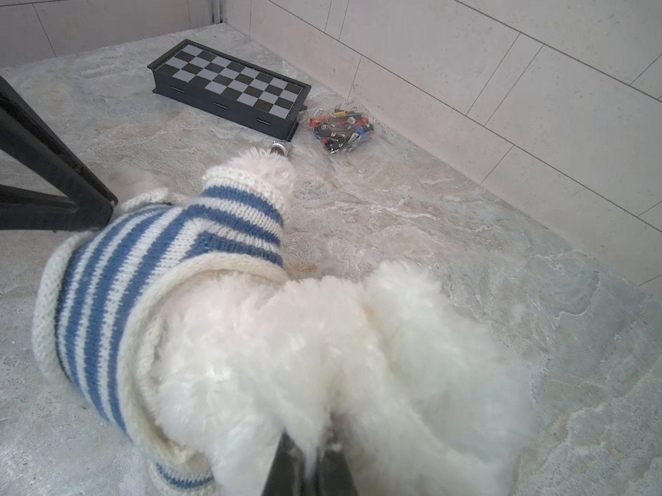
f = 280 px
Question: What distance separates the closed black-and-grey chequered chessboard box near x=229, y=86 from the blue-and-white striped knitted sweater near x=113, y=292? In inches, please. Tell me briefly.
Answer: Approximately 18.1 inches.

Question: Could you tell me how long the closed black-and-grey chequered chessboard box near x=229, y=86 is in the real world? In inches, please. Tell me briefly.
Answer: 9.8 inches, roughly.

